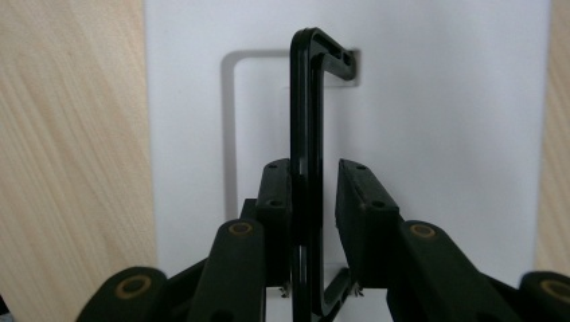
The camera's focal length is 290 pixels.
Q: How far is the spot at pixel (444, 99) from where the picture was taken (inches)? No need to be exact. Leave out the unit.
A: 4
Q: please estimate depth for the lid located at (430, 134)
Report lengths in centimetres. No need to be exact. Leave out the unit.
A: 11
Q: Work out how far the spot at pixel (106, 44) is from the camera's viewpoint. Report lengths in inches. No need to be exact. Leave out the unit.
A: 6
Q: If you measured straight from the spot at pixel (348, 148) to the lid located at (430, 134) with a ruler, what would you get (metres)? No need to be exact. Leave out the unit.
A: 0.03
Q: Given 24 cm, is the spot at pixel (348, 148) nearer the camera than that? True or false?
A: True.
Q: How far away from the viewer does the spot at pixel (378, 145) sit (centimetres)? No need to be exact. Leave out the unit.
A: 12
